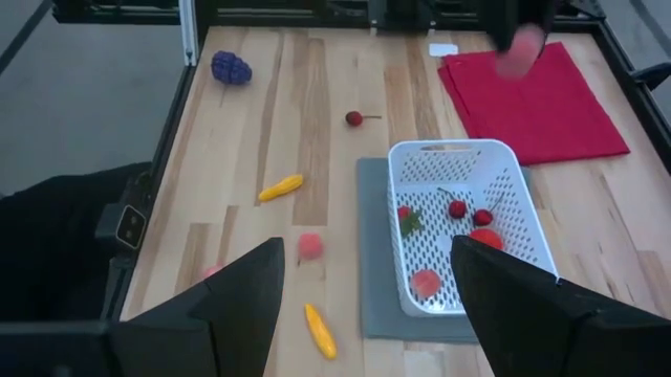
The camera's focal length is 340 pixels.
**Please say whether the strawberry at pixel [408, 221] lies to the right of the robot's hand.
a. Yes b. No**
a. Yes

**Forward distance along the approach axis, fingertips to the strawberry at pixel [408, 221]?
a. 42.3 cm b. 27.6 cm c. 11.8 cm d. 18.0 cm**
b. 27.6 cm

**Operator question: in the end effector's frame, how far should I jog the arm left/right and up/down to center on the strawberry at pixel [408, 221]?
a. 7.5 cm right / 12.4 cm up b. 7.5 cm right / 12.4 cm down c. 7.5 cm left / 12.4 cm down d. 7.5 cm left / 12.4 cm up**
b. 7.5 cm right / 12.4 cm down

